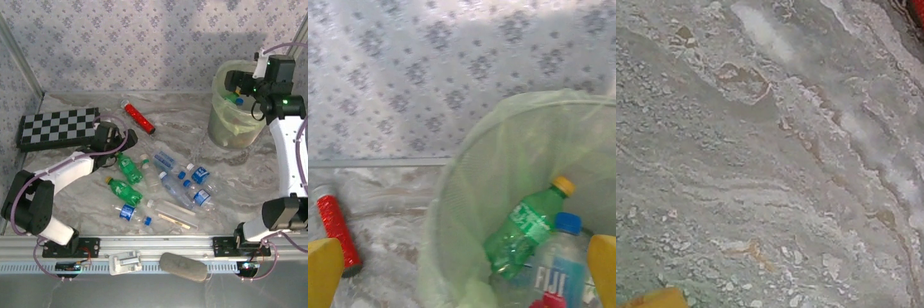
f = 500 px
### From where this photo was taken, how far away is point [837, 289]?
A: 34.2 centimetres
B: 20.7 centimetres
C: 12.6 centimetres
D: 7.6 centimetres
B: 20.7 centimetres

### Does point [874, 97] appear deeper in the image than point [665, 259]?
A: No
B: Yes
B: Yes

### At what distance from the camera does point [710, 159] appear?
A: 6.4 centimetres
B: 19.9 centimetres
C: 13.6 centimetres
D: 9.3 centimetres
B: 19.9 centimetres

### Let me know whether point [762, 132] is farther from the camera than 10 centimetres.
A: Yes
B: No
A: Yes

### Can you tell how far point [711, 33] is from the camera?
A: 20.8 centimetres
B: 4.3 centimetres
C: 2.0 centimetres
D: 9.4 centimetres
A: 20.8 centimetres

### Is point [862, 264] out past 40 centimetres from the camera?
A: Yes
B: No
B: No

